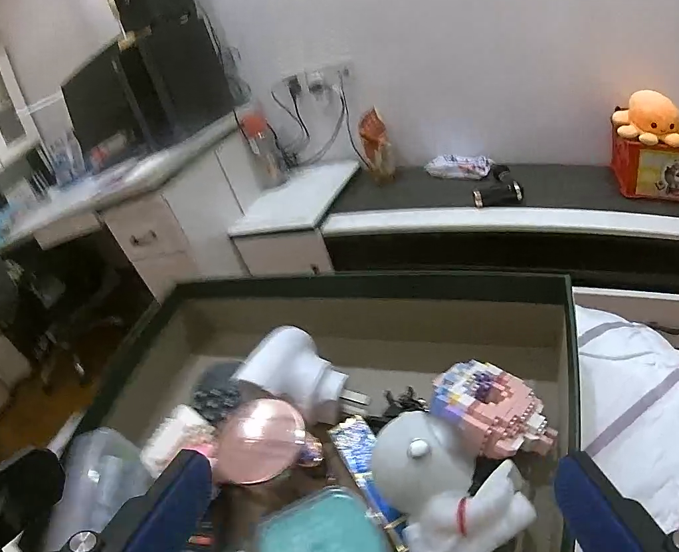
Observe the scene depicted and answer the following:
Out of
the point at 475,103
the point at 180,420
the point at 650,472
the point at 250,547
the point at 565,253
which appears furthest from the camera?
the point at 475,103

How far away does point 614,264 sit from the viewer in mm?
816

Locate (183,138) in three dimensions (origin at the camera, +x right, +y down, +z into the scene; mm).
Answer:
(-458, -415, 1100)

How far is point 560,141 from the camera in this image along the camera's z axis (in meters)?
1.033

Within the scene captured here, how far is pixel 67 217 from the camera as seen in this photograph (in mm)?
1159

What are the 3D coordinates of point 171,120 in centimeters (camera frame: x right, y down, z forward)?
(-48.8, -46.0, 105.9)

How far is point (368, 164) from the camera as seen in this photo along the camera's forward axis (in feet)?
4.321

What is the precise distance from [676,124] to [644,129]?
89 mm

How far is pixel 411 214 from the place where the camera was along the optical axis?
1023 millimetres

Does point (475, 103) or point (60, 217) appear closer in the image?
point (475, 103)

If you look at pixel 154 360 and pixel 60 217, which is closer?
pixel 154 360

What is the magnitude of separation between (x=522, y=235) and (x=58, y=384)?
6.869 feet

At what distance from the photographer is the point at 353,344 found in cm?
26.6

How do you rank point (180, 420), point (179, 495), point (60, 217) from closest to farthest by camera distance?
point (179, 495)
point (180, 420)
point (60, 217)

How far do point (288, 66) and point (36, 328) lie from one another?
147.6cm

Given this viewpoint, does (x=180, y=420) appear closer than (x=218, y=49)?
Yes

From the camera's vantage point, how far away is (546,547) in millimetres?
131

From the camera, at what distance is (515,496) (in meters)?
0.117

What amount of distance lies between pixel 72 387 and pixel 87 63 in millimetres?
1415

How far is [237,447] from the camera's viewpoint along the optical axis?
6.67 inches

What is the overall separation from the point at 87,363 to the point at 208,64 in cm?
145.9

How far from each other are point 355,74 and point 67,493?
1237mm

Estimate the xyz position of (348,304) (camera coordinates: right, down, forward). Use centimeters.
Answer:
(0.6, 1.8, 25.5)
